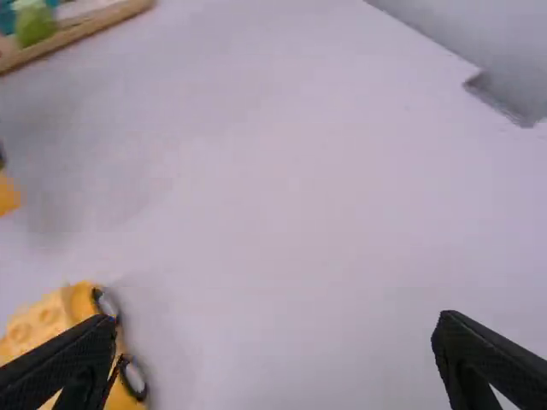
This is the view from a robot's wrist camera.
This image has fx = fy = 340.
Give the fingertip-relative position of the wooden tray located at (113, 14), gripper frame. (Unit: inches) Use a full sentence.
7.7 inches to the left, 4.3 inches up and 15.1 inches forward to get there.
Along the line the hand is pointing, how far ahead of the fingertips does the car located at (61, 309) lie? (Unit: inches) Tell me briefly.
2.8 inches ahead.
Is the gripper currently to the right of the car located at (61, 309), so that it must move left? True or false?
true
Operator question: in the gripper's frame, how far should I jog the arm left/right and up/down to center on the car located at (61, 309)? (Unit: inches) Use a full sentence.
The gripper should go 4.7 inches to the left and 2.3 inches down.
